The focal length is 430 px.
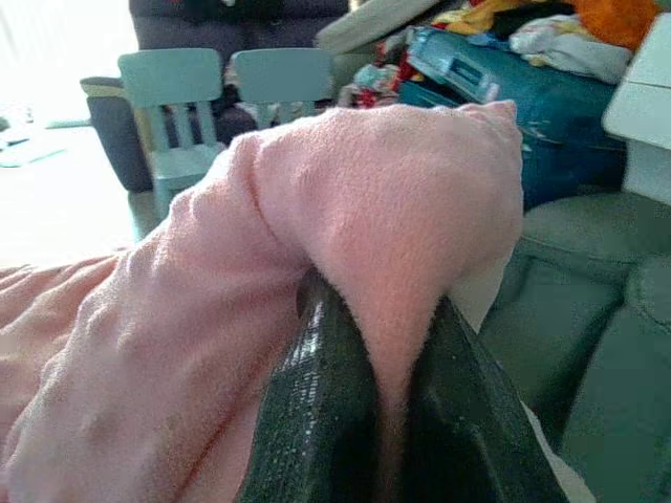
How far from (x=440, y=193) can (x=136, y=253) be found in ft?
0.292

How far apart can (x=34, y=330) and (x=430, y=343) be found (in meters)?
0.173

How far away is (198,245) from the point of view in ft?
0.348

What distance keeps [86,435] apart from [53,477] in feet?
0.039

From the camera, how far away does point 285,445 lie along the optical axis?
5.5 cm

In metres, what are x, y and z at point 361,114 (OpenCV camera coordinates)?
(0.005, -0.028, 0.093)

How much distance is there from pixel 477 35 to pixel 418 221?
1116 millimetres

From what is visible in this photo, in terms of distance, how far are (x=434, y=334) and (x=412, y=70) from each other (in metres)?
1.303

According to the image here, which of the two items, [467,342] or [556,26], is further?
[556,26]

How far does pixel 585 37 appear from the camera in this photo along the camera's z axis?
0.838 metres

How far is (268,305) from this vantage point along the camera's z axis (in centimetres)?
10.1

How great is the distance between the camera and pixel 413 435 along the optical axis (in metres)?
0.060

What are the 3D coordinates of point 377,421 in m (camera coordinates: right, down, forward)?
(0.006, 0.026, 0.062)

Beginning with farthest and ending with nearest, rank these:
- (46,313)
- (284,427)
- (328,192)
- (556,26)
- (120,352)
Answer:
(556,26) → (46,313) → (120,352) → (328,192) → (284,427)

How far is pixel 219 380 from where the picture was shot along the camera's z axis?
9.3 centimetres

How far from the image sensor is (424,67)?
1.150 m

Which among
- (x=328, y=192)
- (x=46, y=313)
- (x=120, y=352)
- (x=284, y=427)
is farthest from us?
(x=46, y=313)

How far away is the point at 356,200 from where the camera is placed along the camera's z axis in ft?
0.236

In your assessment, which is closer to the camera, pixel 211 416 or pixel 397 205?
pixel 397 205

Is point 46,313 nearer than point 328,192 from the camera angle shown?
No

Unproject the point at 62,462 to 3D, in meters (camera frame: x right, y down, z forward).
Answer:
(-0.062, 0.049, 0.096)

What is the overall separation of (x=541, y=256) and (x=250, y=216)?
75.7 centimetres

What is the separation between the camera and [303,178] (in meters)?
0.083
